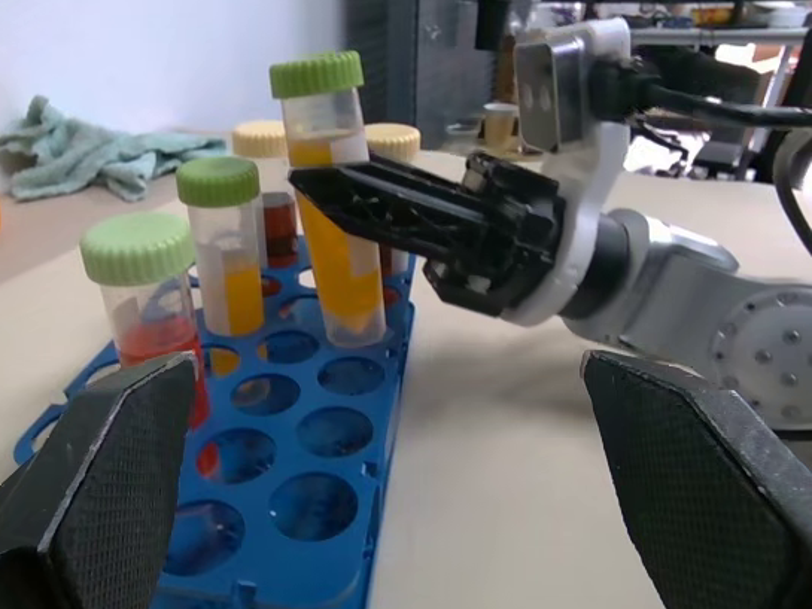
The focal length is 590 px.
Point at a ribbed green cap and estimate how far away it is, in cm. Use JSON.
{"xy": [213, 183], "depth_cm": 23.5}
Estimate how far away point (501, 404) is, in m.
0.291
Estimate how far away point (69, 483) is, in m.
0.062
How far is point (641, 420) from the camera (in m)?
0.084
